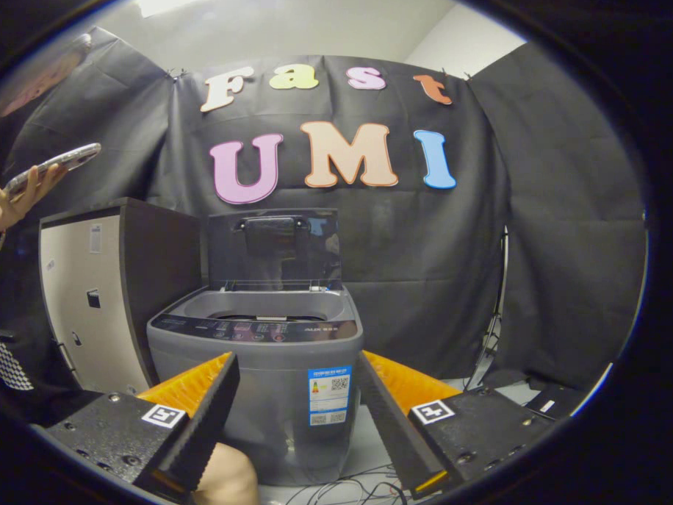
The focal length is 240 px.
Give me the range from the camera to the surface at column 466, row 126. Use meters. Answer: 0.906 m
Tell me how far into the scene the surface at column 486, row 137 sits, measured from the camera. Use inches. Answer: 36.2 in
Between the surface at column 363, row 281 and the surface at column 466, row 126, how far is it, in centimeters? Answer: 101.1 cm
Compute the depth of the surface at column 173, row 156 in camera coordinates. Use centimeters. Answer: 76.9 cm
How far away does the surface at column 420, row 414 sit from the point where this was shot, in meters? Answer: 0.066 m
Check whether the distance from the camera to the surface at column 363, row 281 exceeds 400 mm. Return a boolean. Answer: true
